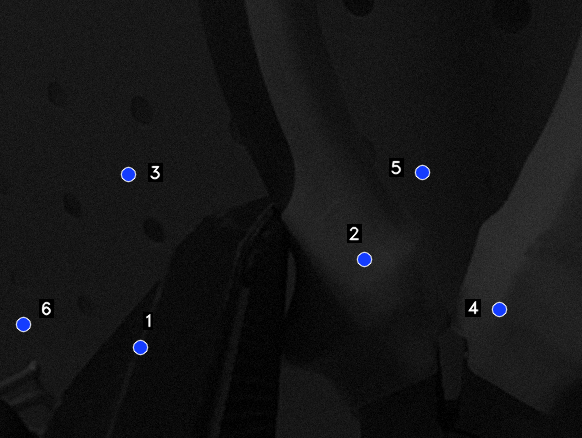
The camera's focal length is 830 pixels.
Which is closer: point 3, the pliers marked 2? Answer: the pliers marked 2
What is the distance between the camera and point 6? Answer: 8.8 inches
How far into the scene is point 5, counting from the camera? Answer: 5.5 inches
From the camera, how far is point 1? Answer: 2.8 inches
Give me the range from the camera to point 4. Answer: 3.4 inches
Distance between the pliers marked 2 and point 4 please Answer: 0.6 inches
